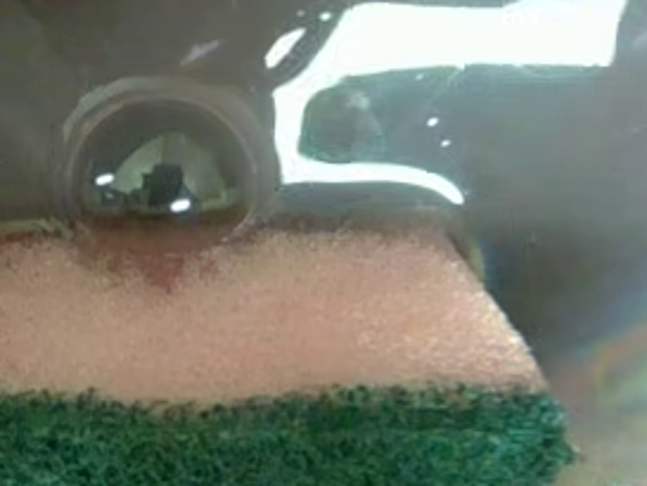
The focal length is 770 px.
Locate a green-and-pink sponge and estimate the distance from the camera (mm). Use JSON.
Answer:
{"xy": [186, 439], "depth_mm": 61}

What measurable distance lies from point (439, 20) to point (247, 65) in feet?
0.056

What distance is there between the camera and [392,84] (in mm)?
73

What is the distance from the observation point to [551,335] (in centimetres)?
8.7

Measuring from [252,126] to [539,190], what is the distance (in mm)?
29

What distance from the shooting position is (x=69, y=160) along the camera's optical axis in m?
0.070

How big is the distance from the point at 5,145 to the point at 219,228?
0.071ft

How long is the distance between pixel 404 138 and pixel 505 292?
2.0cm

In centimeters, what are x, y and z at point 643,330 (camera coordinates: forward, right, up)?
(8.9, 3.3, -0.9)

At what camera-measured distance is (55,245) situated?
7.1 centimetres

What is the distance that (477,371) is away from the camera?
0.067 m

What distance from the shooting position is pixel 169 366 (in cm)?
6.3

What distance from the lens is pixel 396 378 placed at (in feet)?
0.215

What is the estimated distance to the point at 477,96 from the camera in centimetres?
7.5

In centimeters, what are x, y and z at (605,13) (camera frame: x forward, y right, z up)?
(7.5, 2.4, 2.0)
